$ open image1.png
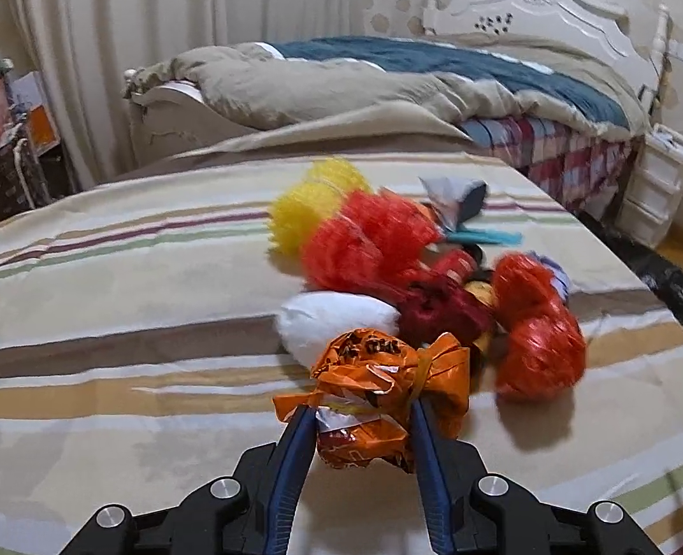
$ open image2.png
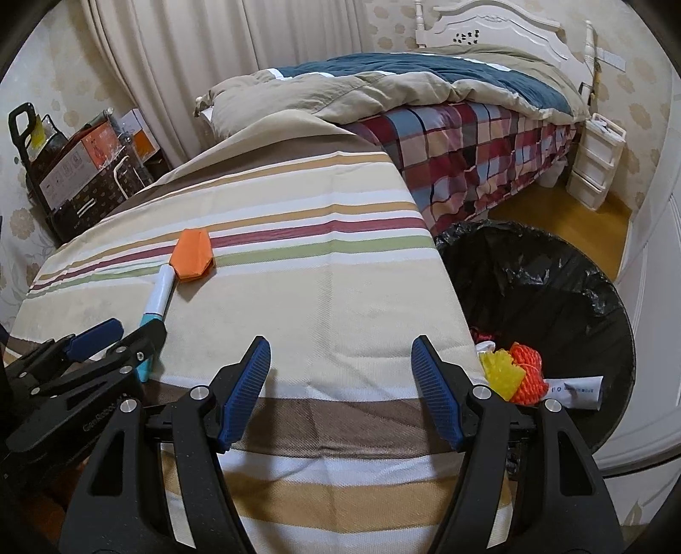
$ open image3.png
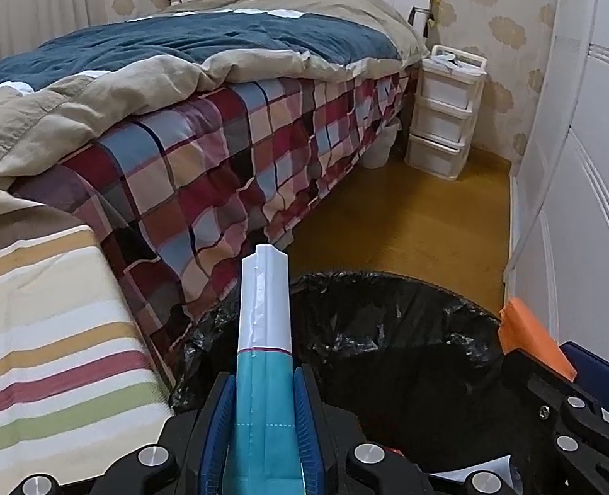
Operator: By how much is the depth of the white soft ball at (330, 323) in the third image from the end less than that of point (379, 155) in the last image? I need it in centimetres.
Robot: 146.3 cm.
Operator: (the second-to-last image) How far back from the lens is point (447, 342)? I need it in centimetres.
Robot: 12.0 cm.
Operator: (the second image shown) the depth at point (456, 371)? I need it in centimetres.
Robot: 8.6 cm.
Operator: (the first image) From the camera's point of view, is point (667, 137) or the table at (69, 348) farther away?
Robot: Point (667, 137).
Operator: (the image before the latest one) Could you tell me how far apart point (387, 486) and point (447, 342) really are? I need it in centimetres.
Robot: 7.4 cm.
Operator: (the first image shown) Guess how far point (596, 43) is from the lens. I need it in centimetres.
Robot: 148.9 cm.
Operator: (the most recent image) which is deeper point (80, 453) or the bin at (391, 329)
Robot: The bin at (391, 329).
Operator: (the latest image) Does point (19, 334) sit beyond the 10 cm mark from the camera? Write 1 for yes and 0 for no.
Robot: 1
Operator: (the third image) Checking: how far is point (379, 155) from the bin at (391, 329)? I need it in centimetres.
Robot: 142.7 cm.
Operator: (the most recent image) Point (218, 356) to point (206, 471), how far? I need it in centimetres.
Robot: 18.8 cm.
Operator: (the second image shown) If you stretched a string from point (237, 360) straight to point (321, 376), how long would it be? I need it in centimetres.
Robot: 4.8 cm.
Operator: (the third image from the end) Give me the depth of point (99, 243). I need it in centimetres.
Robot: 28.8 cm.
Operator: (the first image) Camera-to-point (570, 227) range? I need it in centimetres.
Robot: 30.6 cm.
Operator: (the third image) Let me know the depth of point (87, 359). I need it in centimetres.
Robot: 15.2 cm.
